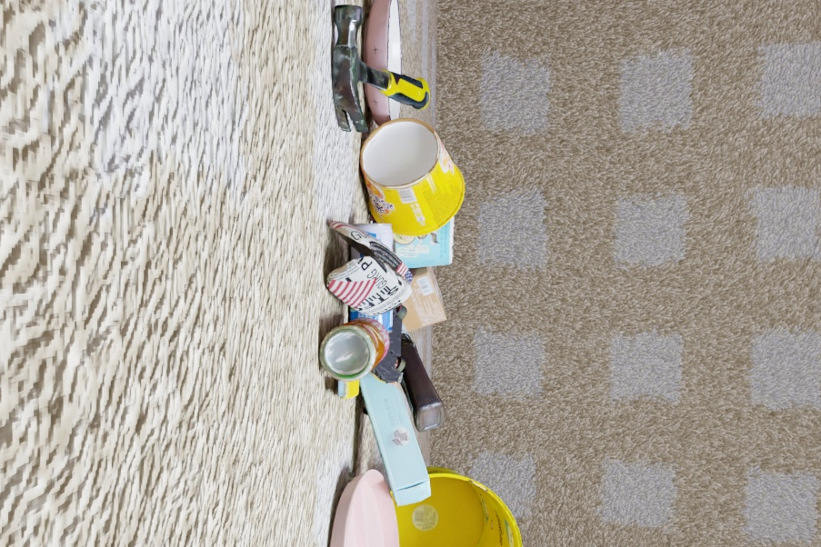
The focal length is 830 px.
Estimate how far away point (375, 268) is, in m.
0.881
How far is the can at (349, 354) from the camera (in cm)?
89.5
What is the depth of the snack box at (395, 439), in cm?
110.6
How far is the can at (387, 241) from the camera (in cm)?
102.5
